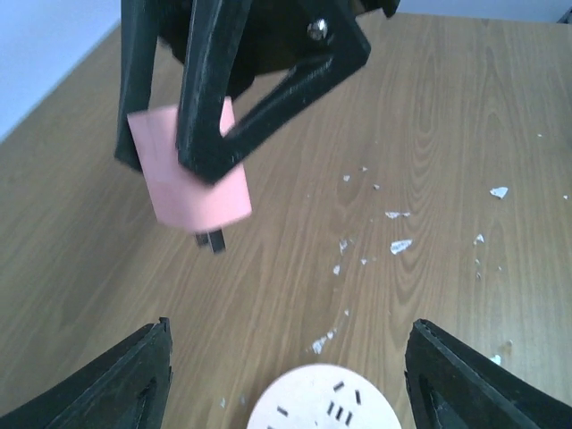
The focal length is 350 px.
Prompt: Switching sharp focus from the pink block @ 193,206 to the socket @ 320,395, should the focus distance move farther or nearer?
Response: farther

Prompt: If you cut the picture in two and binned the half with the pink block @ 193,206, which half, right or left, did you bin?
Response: left

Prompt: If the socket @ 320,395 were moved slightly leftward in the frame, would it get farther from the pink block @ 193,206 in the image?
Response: no

